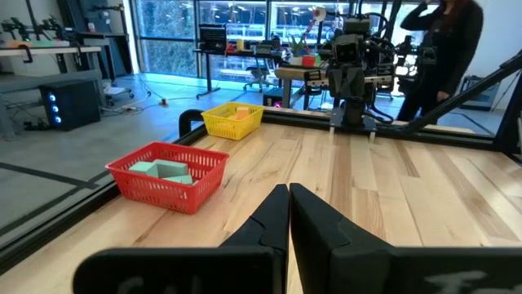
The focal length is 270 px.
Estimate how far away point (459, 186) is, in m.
0.485
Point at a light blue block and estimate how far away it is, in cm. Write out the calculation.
Position in the image: (145, 167)
Edge pixels: (134, 165), (158, 171)
Apparent span = sqrt((158 - 134)^2 + (171 - 165)^2) = 25 px
Actual span ≈ 3.6 cm
Depth = focal length * actual span / apparent span = 270 * 3.6 / 25 = 38.9 cm
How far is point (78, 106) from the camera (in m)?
3.143
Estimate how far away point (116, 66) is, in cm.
469.1
